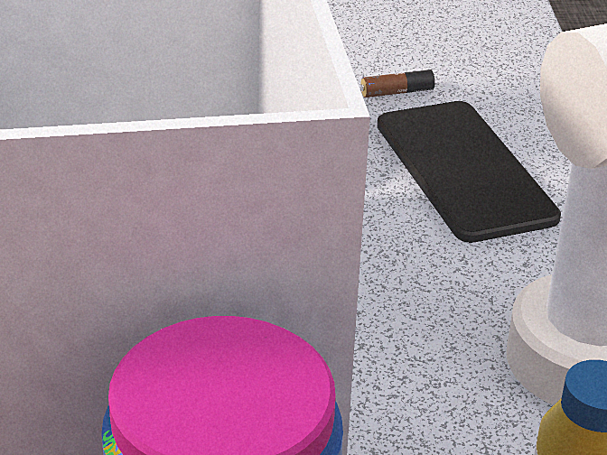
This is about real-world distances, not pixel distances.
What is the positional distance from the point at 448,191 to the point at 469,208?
21 mm

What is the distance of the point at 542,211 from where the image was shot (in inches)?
31.72

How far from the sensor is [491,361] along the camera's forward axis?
0.709 meters

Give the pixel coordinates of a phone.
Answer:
[467, 171]

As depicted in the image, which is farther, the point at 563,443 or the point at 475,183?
the point at 475,183

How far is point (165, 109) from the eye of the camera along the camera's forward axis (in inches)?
30.15

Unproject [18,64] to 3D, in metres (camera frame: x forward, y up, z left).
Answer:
(0.734, 0.090, 0.158)

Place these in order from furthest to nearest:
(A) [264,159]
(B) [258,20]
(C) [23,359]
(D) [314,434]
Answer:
1. (B) [258,20]
2. (C) [23,359]
3. (A) [264,159]
4. (D) [314,434]

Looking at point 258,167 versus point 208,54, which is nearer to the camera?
point 258,167

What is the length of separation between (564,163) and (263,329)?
41.6 cm

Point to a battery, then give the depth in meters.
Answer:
[397, 83], 0.919 meters

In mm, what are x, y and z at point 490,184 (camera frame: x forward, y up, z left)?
(827, 27, -116)

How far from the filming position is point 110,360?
1.762 ft

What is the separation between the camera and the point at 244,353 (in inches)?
19.22

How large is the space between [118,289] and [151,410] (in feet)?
0.226

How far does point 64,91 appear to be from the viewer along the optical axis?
0.748 meters

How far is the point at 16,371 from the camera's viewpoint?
533 millimetres

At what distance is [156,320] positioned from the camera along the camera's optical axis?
0.528 m

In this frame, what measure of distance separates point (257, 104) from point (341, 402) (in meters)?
0.253
